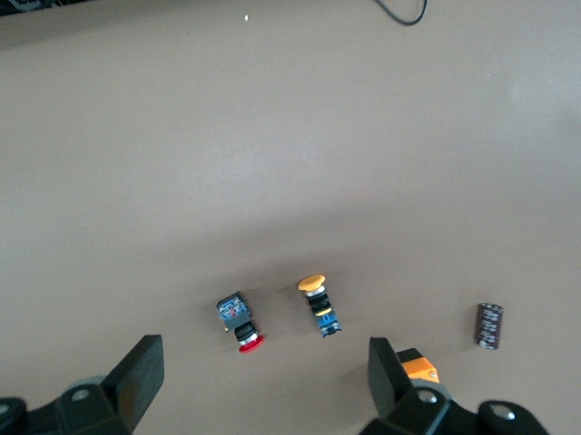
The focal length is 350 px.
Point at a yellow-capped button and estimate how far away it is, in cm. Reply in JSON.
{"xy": [310, 285], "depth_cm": 48.2}
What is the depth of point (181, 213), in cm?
48.8
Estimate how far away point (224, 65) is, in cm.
47.6
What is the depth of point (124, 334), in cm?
49.6
